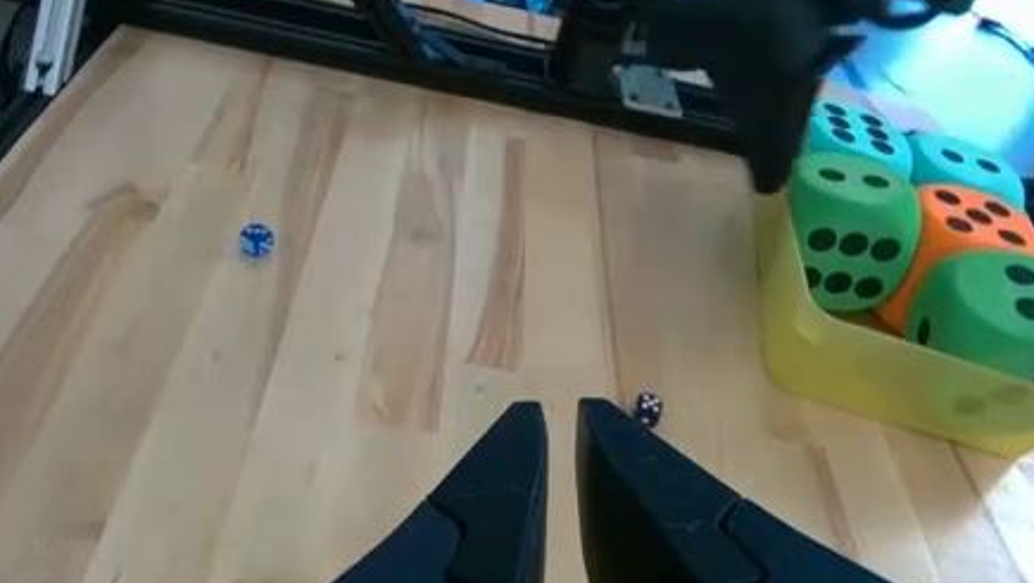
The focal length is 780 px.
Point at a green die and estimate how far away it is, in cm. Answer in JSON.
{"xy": [852, 201], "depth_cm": 46.8}
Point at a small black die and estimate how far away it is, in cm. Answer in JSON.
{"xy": [645, 398], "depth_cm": 42.8}
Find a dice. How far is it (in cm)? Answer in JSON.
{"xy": [973, 222], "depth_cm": 48.5}
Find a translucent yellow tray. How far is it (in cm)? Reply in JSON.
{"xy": [847, 365], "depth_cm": 45.2}
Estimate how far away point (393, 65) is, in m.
0.605
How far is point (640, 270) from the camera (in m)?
0.516
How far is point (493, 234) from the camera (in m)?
0.508
